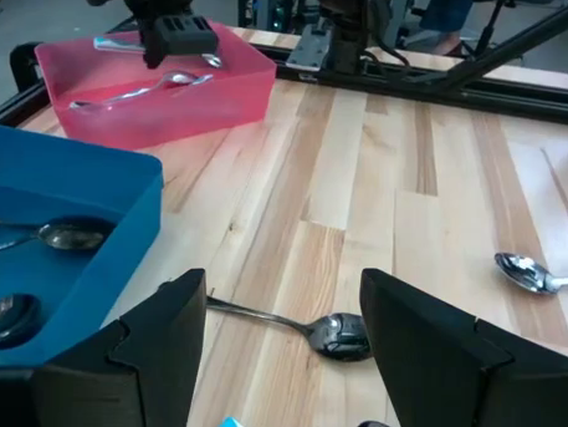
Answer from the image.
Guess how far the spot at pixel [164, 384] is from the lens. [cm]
Around 6.8 centimetres.
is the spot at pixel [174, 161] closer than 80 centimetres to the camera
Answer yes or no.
yes
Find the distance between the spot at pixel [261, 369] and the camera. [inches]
Depth: 10.7 inches.
